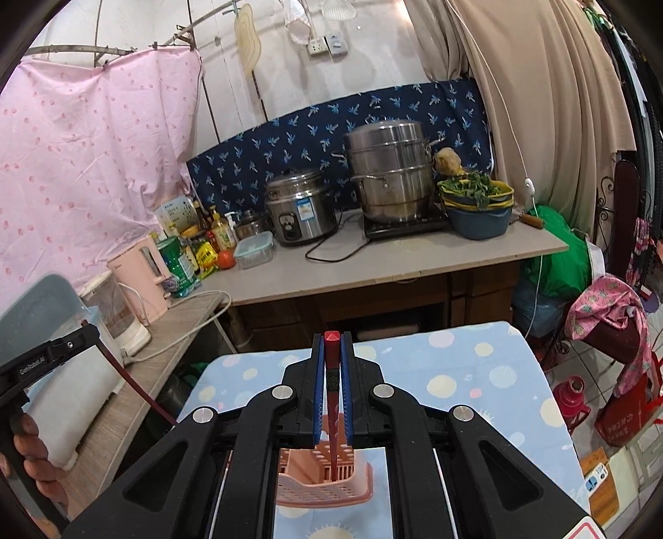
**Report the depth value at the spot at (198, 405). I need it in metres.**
0.428

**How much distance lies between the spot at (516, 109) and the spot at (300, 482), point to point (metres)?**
1.244

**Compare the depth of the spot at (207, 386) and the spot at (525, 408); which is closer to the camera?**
spot at (525, 408)

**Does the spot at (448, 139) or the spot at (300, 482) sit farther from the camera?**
spot at (448, 139)

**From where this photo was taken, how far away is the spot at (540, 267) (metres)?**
0.676

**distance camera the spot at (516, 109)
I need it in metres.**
0.655

